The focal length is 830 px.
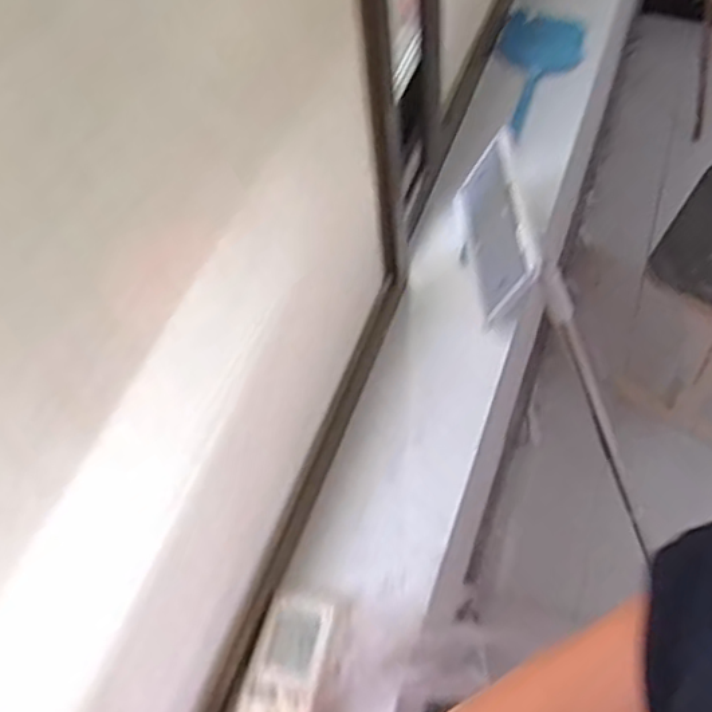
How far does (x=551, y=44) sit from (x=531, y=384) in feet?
2.286

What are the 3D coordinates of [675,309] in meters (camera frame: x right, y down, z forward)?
(0.550, -0.081, 1.391)

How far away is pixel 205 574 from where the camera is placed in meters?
0.619

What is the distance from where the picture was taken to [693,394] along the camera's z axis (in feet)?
4.970

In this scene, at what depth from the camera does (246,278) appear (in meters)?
0.898

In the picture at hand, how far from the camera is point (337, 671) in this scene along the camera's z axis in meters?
0.580

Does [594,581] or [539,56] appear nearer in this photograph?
[539,56]

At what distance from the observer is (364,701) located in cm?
58.0

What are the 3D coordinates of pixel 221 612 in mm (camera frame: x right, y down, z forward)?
(-96, 184, 596)

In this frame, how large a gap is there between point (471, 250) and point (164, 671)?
48.3cm

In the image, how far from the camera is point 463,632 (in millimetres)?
1342

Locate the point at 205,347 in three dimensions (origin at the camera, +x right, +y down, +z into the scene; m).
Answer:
(-0.150, -0.007, 0.849)

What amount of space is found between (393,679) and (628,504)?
59.3 centimetres

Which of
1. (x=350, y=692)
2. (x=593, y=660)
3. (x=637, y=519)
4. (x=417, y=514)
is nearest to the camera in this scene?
(x=593, y=660)

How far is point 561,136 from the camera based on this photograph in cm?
99.7

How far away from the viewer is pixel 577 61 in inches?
39.47

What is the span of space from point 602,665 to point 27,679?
1.482ft

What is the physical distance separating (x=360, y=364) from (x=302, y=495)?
0.142 m

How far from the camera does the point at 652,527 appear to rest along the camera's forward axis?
3.535 feet

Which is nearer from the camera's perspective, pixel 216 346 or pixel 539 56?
pixel 216 346

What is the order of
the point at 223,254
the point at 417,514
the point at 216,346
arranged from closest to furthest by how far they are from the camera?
the point at 417,514 → the point at 216,346 → the point at 223,254

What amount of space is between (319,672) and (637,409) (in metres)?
1.214

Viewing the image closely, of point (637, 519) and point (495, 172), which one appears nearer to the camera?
point (495, 172)
